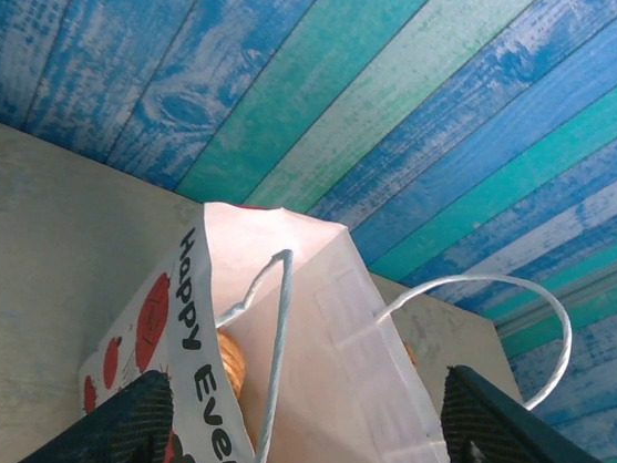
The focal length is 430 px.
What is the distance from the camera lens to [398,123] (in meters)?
0.57

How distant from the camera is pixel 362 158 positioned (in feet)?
1.99

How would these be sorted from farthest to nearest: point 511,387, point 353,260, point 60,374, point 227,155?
point 511,387 > point 227,155 > point 60,374 > point 353,260

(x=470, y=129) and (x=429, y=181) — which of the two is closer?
(x=470, y=129)

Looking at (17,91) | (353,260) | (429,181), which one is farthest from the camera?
(429,181)

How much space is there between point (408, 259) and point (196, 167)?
1.406 feet

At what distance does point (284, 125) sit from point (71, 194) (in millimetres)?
261

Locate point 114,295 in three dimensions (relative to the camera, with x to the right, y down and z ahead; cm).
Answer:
(-20.3, 6.7, 44.8)

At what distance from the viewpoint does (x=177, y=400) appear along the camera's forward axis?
20.6cm

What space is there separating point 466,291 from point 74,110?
2.603ft

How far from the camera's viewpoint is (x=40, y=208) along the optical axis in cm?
44.7

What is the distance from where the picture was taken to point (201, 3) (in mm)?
425

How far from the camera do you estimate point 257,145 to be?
0.57 metres

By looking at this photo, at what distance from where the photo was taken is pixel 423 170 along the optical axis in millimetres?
637

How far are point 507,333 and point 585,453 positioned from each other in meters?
1.10

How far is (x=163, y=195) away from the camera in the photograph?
0.57 meters

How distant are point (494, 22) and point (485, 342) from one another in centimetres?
68.0

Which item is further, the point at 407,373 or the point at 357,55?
the point at 357,55

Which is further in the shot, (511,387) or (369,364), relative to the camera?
(511,387)

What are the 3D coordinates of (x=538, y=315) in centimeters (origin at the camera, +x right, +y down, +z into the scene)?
(53.2, 19.3, 99.3)

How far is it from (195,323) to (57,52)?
0.39 metres

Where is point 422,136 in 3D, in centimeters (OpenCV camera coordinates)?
(15.4, -12.8, 58.9)

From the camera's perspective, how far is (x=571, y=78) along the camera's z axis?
0.54 m
